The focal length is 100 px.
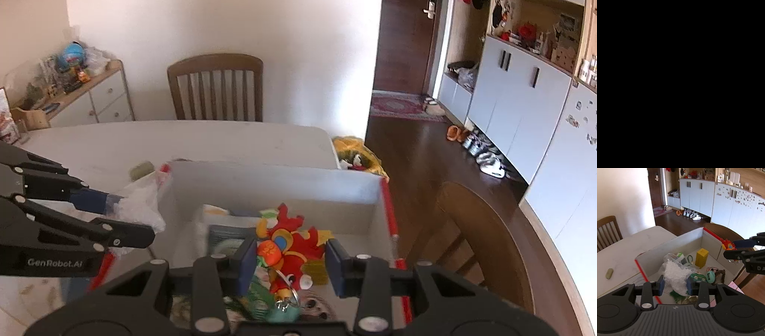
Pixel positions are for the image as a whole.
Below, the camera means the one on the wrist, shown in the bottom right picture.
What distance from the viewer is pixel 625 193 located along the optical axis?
0.844 m

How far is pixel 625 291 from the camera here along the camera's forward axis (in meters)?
0.077

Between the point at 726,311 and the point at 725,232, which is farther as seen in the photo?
the point at 725,232

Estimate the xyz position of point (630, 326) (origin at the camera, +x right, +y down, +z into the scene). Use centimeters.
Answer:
(-2.7, 4.2, 3.6)

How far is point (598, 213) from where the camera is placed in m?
0.725

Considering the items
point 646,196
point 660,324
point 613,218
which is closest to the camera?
point 660,324

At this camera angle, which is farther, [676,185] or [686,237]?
[676,185]

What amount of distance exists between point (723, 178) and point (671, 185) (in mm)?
1740

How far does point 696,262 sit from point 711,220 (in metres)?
1.907

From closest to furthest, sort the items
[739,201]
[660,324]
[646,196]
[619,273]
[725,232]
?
[660,324]
[619,273]
[725,232]
[646,196]
[739,201]

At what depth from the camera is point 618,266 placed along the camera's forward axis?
36.9 cm

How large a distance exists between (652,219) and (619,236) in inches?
21.69

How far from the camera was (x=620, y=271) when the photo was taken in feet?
1.151

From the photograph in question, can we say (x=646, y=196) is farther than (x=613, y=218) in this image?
Yes

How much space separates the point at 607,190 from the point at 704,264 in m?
1.183

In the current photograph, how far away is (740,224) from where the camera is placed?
4.959 ft

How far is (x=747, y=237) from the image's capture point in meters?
1.520

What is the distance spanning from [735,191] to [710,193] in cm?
55.3

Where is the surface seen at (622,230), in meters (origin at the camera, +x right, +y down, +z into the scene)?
(-0.762, -0.291, 1.086)

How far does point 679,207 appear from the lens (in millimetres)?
2590

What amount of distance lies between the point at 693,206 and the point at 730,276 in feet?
7.232

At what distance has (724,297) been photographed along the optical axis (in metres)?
0.066

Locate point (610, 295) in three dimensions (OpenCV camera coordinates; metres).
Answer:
(-0.056, 0.035, 0.057)
